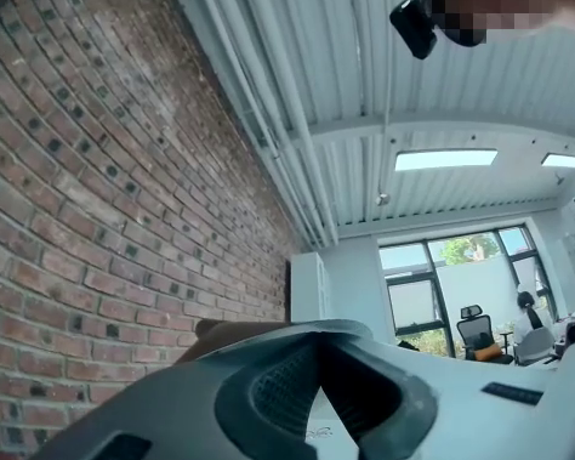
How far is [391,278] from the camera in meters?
2.819

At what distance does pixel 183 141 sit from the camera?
0.753 m

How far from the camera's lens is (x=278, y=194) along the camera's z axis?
196.3cm

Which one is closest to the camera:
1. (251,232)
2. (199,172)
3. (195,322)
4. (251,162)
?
(195,322)

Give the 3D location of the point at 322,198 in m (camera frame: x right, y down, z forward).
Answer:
(0.387, -0.363, 2.032)

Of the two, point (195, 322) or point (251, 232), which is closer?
point (195, 322)

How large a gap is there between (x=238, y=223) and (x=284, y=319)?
958 millimetres

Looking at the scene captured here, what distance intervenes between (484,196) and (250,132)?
3843 millimetres

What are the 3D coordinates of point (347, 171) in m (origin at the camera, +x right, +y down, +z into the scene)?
(0.755, -0.762, 2.212)

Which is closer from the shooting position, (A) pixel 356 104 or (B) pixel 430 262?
(A) pixel 356 104

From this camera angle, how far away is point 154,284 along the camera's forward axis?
1.798 ft

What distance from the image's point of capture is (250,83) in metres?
1.067

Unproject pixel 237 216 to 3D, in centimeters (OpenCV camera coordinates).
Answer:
(-31.0, -8.3, 112.6)

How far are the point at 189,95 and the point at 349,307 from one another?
116.86 inches

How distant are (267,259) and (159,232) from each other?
92.5 cm

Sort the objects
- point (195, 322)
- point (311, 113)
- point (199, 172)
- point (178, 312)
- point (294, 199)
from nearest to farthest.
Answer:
point (178, 312) < point (195, 322) < point (199, 172) < point (311, 113) < point (294, 199)

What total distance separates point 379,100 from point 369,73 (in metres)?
0.271

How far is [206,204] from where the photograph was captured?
88.1cm

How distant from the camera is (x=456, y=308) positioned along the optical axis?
2104 mm

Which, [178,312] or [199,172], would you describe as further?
[199,172]

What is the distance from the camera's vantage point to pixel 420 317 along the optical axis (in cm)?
234.5

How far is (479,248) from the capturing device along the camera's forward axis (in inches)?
93.46

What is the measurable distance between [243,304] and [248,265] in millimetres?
246
